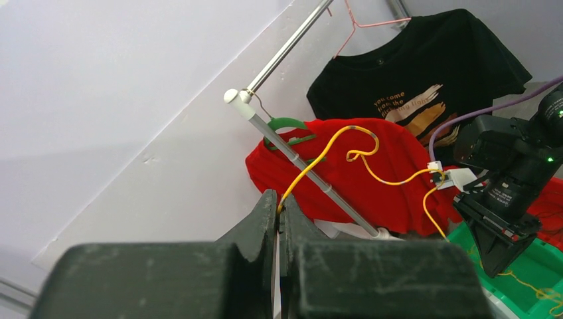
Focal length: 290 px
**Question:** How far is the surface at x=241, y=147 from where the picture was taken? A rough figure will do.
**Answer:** 756 mm

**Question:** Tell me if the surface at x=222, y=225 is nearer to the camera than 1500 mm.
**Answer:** Yep

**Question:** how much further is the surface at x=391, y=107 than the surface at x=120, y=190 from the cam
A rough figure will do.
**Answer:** 109 mm

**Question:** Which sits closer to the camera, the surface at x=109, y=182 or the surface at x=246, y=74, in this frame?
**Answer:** The surface at x=109, y=182

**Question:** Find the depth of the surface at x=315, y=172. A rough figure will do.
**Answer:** 630 mm

